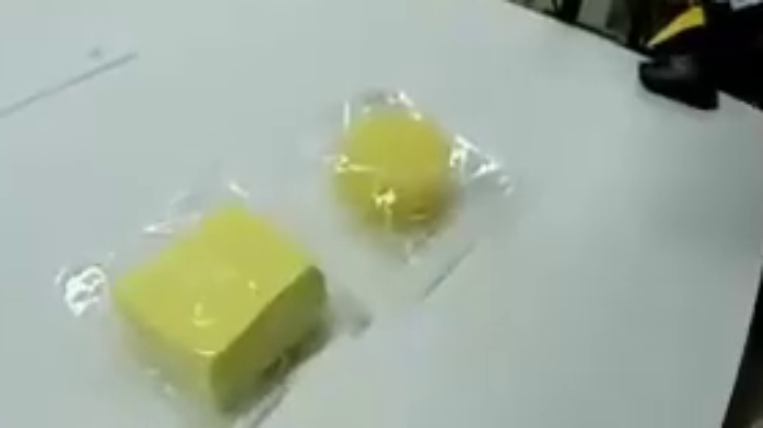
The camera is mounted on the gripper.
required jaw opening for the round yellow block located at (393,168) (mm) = 69
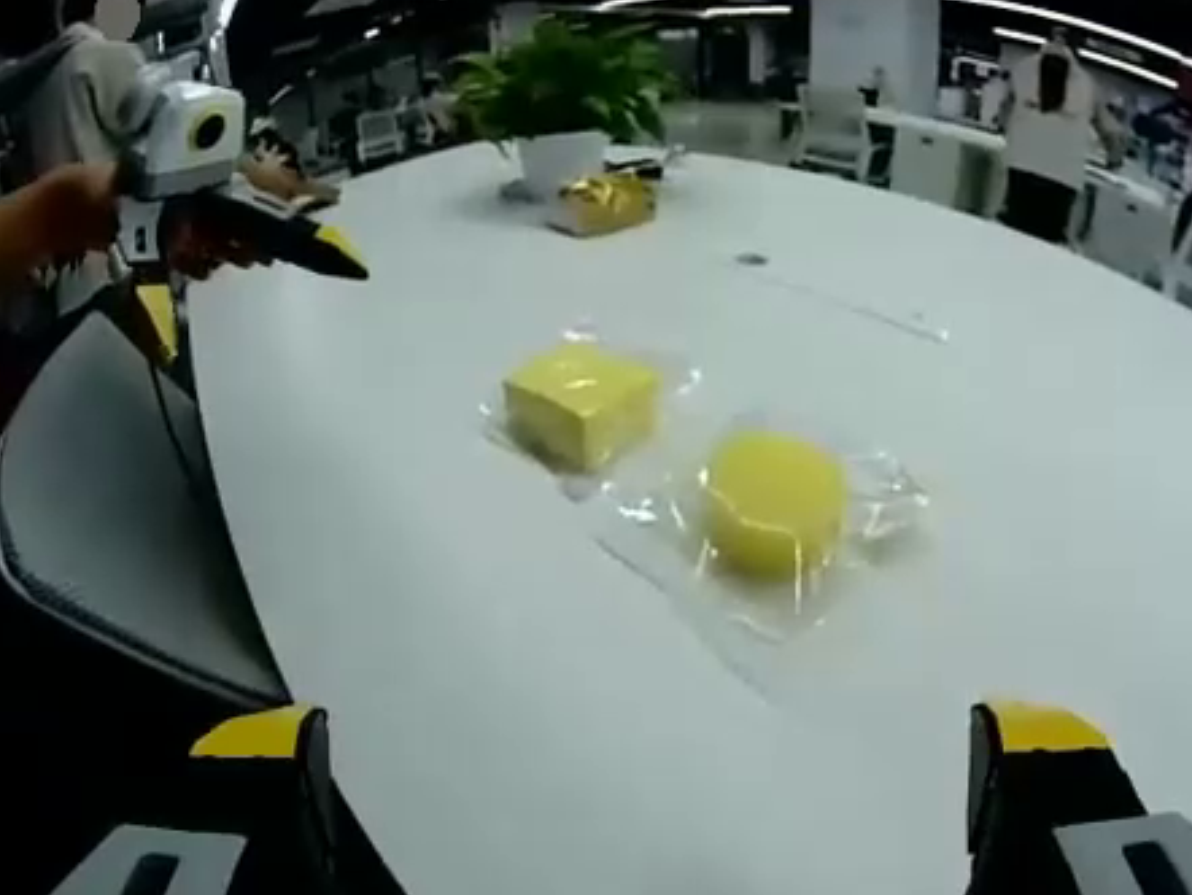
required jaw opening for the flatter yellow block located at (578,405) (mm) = 99
